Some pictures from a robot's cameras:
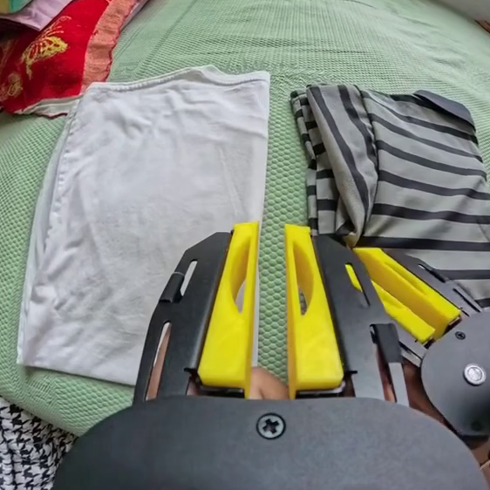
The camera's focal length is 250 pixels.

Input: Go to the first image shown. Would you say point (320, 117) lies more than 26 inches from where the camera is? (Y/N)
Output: N.
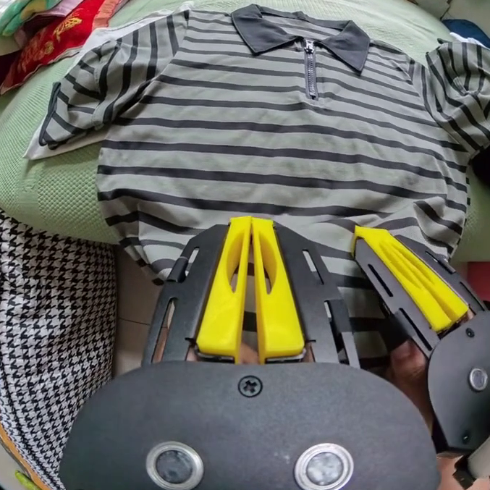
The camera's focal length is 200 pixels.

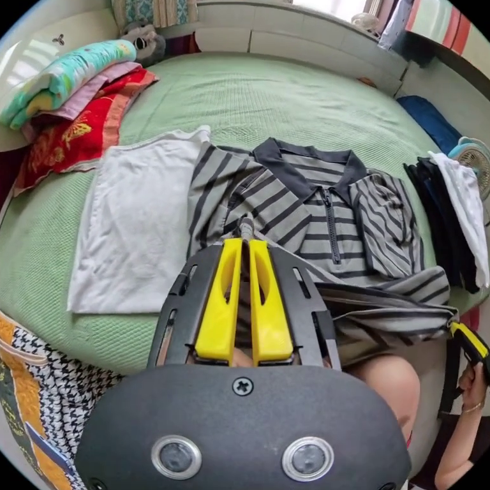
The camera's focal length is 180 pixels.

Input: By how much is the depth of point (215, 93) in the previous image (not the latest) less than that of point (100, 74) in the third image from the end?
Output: 3.9 inches.
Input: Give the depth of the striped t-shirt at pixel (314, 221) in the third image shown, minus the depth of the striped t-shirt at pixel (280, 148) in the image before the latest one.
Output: 4.0 inches.
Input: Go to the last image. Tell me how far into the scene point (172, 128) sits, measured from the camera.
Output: 17.2 inches.
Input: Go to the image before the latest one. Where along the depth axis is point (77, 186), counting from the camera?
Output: 9.8 inches.
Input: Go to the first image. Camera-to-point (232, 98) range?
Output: 12.1 inches.
